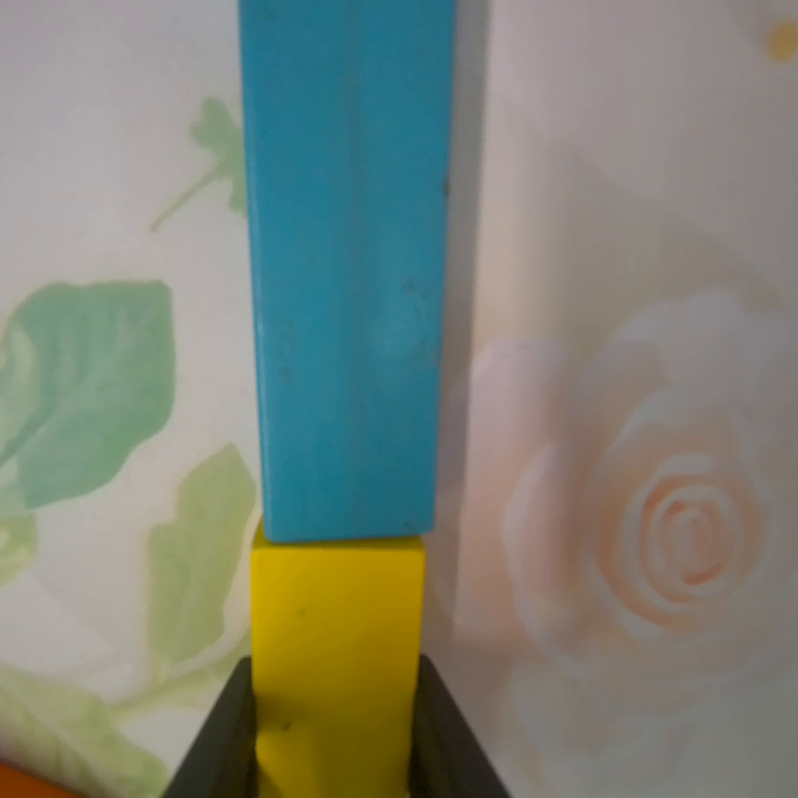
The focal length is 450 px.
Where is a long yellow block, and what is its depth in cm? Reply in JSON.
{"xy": [337, 596], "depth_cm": 7.6}
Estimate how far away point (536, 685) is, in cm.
10.4
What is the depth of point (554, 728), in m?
0.11
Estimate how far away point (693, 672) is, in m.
0.11
